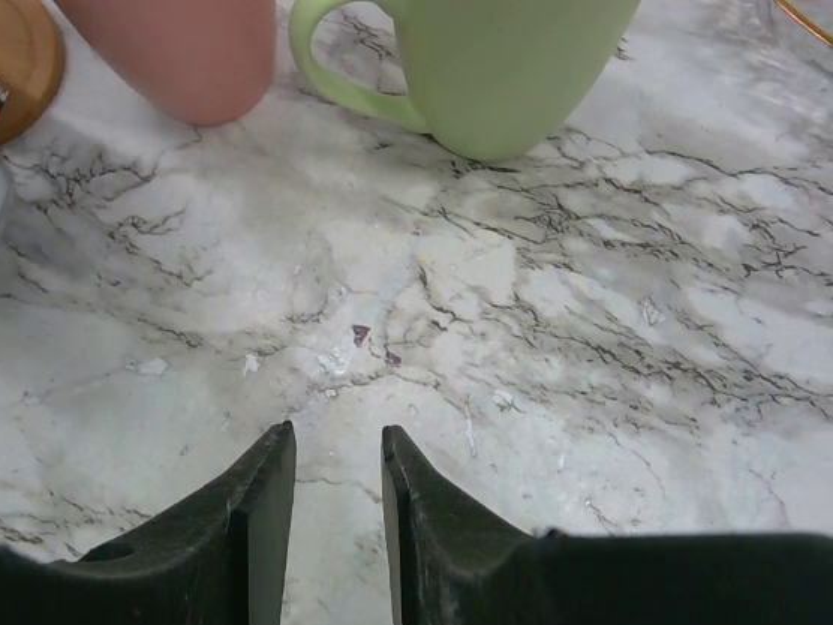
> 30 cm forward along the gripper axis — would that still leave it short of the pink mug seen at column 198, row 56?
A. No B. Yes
A
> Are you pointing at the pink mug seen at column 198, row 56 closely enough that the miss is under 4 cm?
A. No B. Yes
A
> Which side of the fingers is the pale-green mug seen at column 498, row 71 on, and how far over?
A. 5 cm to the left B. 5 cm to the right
B
